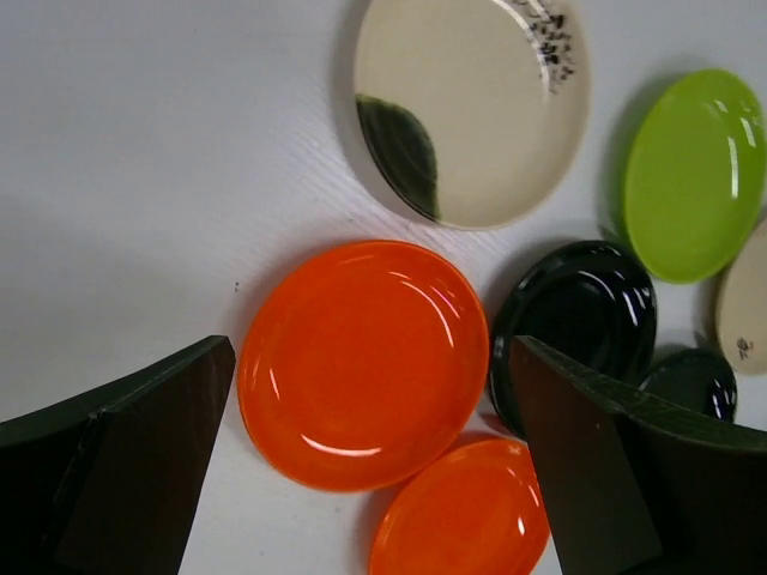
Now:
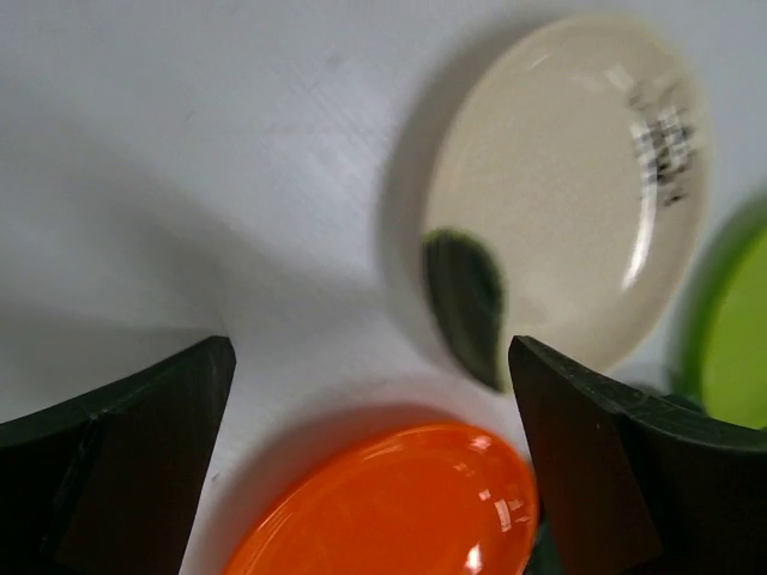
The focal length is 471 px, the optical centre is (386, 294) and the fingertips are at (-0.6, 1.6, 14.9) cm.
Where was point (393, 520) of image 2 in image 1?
[373, 333]
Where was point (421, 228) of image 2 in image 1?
[354, 95]
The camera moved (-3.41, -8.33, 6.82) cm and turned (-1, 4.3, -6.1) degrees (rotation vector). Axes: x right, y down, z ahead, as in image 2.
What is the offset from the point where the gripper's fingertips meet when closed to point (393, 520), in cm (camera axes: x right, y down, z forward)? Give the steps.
Same point in image 1: (373, 333)
Lens distortion: small
Without the rotation = (373, 333) rotated by (1, -4.3, 6.1) degrees = (334, 321)
Parallax in y = 321 - 520 = -199 px
Pixels from centre = 321 - 294 = 27 px
Depth = (focal length * move down - pixels from centre * move ahead) / parallax = (471 * (-8.33) - 27 * 6.82) / (-199) = (-3923.43 - 184.14) / (-199) = -4107.57 / (-199) = 20.6 cm
Right of the camera = (x - centre x) * depth / focal length = (393 - 386) * 20.6 / 471 = 0.3 cm
Down from the camera = (y - centre y) * depth / focal length = (520 - 294) * 20.6 / 471 = 9.9 cm
From the fingertips = (right, down, depth) - fingertips = (0.3, 9.9, 20.6) - (-0.6, 1.6, 14.9) = (0.9, 8.3, 5.7) cm
If I closed now, would that point be between the fingertips? no
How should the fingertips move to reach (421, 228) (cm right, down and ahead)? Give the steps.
Same point in image 1: (354, 95)
Lens distortion: small
Without the rotation = (354, 95) rotated by (1, -4.3, 6.1) degrees = (340, 80)
Parallax in y = 80 - 228 = -148 px
Pixels from centre = 80 - 294 = -214 px
Depth = (focal length * move down - pixels from centre * move ahead) / parallax = (471 * (-8.33) - (-214) * 6.82) / (-148) = (-3923.43 - (-1459.48)) / (-148) = -2463.95 / (-148) = 16.6 cm
Right of the camera = (x - centre x) * depth / focal length = (421 - 386) * 16.6 / 471 = 1.2 cm
Down from the camera = (y - centre y) * depth / focal length = (228 - 294) * 16.6 / 471 = -2.3 cm
From the fingertips = (right, down, depth) - fingertips = (1.2, -2.3, 16.6) - (-0.6, 1.6, 14.9) = (1.8, -3.9, 1.7) cm
If I closed now, would that point be between the fingertips? no
